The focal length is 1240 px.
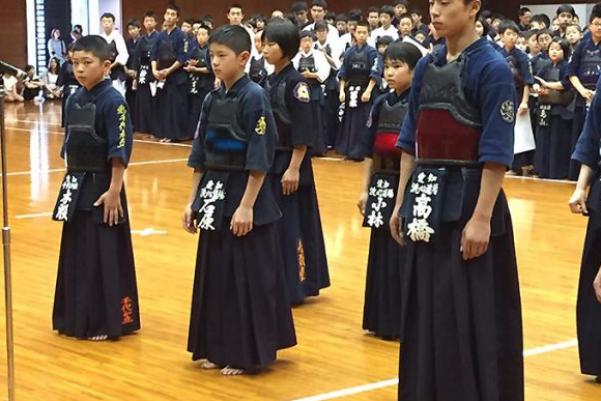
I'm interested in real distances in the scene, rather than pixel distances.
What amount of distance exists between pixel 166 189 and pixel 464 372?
8573 millimetres

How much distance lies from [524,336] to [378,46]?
29.3 ft

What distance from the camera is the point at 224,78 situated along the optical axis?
6.71 m

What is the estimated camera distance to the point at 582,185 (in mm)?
6358

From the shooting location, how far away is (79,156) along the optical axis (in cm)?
763

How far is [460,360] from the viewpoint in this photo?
18.3 ft

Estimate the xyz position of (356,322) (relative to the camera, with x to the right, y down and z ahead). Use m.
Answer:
(0.36, 0.78, 7.94)

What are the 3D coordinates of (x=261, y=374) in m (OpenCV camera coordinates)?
(-0.21, 0.95, 6.77)

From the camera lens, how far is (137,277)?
368 inches

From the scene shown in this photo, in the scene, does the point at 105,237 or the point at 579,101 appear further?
the point at 579,101

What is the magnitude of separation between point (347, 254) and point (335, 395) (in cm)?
389

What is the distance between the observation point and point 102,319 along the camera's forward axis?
7.59m

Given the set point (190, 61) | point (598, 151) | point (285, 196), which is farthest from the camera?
point (190, 61)

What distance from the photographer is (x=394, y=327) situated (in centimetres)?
749

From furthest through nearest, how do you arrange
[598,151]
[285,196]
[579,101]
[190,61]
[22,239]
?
[190,61], [579,101], [22,239], [285,196], [598,151]

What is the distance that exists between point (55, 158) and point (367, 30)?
4.59m

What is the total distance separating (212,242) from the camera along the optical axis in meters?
6.75

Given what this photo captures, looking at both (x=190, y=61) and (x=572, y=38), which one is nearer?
(x=572, y=38)

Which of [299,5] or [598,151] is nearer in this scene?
[598,151]

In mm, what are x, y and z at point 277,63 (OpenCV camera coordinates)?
(-146, -858, 7781)

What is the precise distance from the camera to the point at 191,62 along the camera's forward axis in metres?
17.9

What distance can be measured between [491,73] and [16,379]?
10.2 feet

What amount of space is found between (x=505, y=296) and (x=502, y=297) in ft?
0.05
